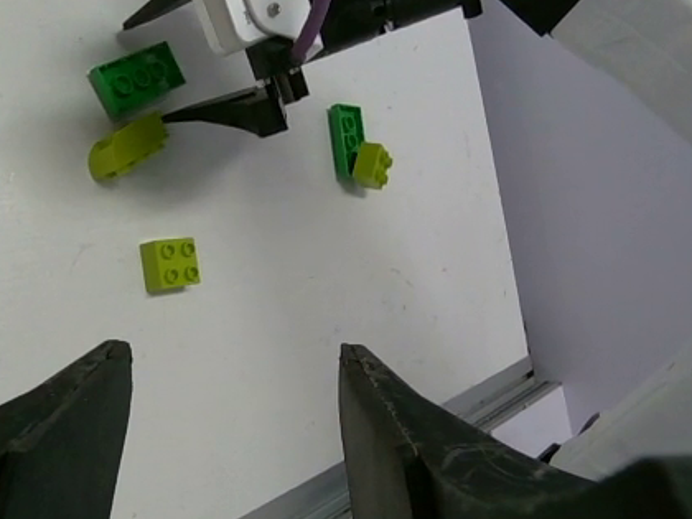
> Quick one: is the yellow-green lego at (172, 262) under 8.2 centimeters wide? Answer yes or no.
yes
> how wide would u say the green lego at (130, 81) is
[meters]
0.033 meters
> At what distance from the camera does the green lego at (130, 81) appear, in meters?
0.423 meters
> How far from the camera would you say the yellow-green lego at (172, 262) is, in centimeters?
42.3 centimeters
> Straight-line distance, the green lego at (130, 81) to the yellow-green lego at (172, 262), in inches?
4.8 inches
